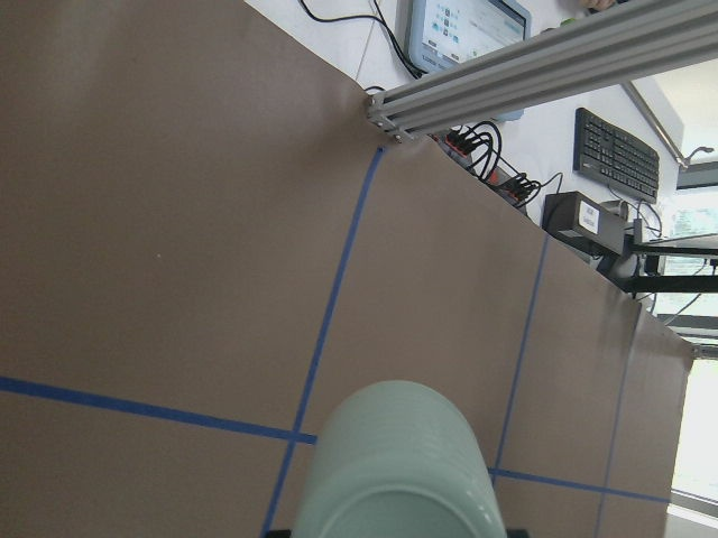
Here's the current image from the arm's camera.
1. In terms of distance to the camera, which is greater: the surface at (196, 419) or the surface at (532, 269)? Tell me briefly.
The surface at (532, 269) sits farther back.
2. For my depth test, please say which of the surface at (536, 169) and the surface at (302, 132) is the farther object. Tell me briefly.
the surface at (536, 169)
3. The surface at (511, 196) and the surface at (599, 205): which of them is farther from the lens? Tell me briefly.
The surface at (599, 205) is the more distant one.
4. what is distance of the surface at (350, 154) to the camera
Roughly is fine. Tell me briefly.
Around 24 inches.
5. Measure the surface at (350, 154) to the surface at (196, 419), straight line. Roughly is fine. Tell me briefly.
It comes to 13 inches.
6. The surface at (302, 132) from the surface at (599, 205), distance? Roughly is fine. Tell me briefly.
31 inches or so.
